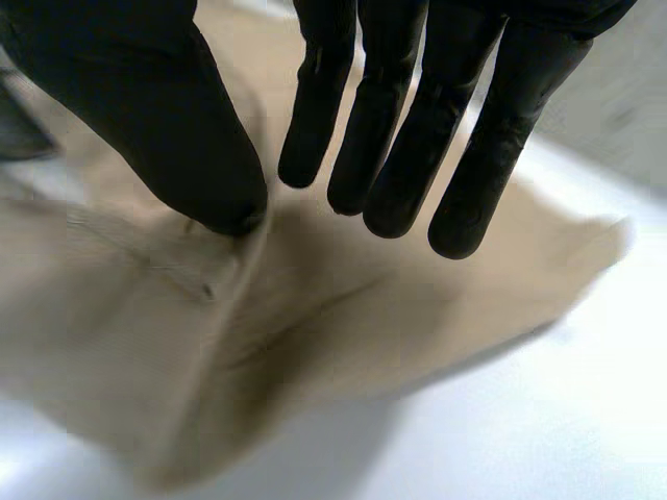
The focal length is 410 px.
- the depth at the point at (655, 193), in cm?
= 57.2
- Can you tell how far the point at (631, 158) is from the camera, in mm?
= 575
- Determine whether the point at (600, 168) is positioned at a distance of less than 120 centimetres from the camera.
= Yes.
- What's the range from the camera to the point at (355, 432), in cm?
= 22.2
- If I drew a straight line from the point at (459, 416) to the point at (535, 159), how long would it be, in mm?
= 390
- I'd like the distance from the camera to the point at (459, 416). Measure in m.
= 0.239
